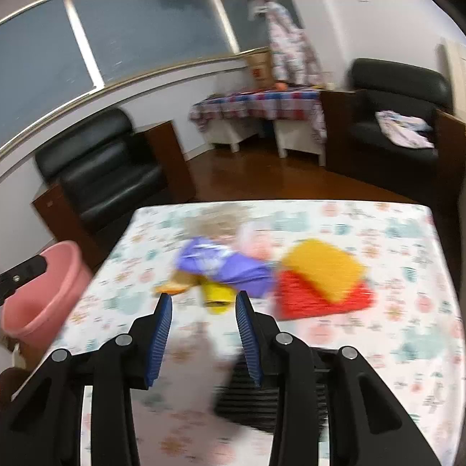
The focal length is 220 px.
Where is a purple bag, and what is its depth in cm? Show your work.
Position in the image: (202, 256)
Edges: (182, 249), (273, 284)
Span in the image = √((273 − 182)² + (284 − 249)²) = 97 px
Actual span ≈ 9.9 cm
Depth = focal length × actual span ÷ span in the image = 220 × 9.9 ÷ 97 = 22.5 cm
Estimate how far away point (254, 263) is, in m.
0.213
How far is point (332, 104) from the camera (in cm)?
89.7
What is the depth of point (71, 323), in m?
0.262
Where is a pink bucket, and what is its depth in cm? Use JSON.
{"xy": [37, 306], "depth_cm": 37.6}
